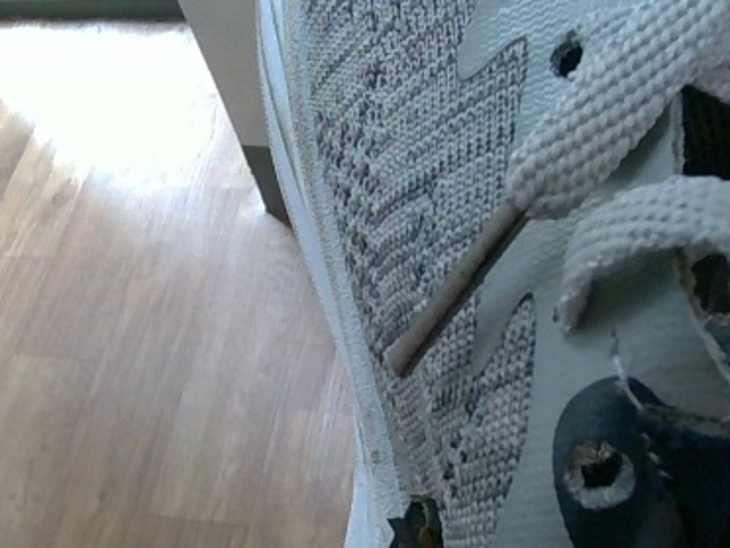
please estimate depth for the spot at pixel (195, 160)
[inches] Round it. Approximately 35 in
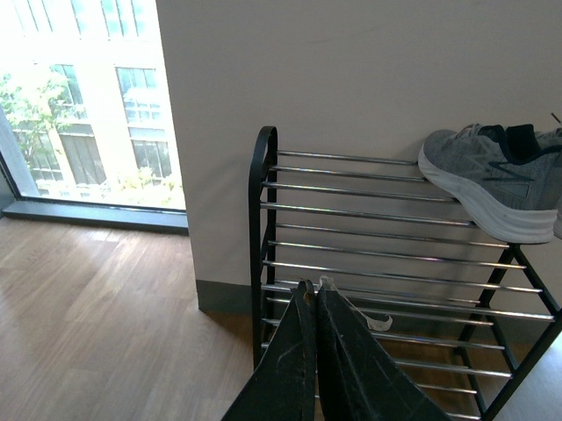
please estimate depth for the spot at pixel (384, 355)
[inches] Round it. Approximately 3 in
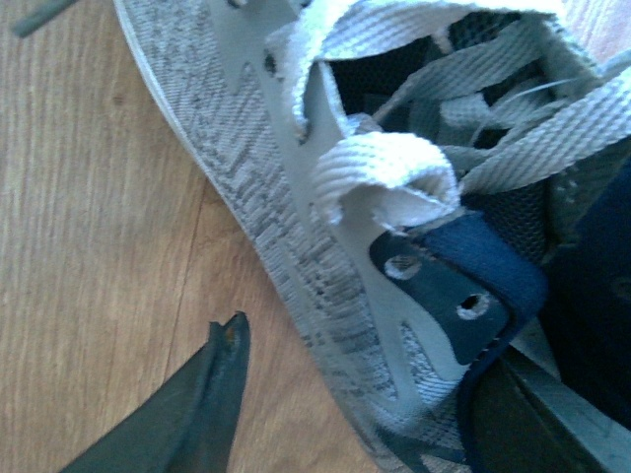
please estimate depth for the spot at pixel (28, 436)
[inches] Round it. Approximately 6 in
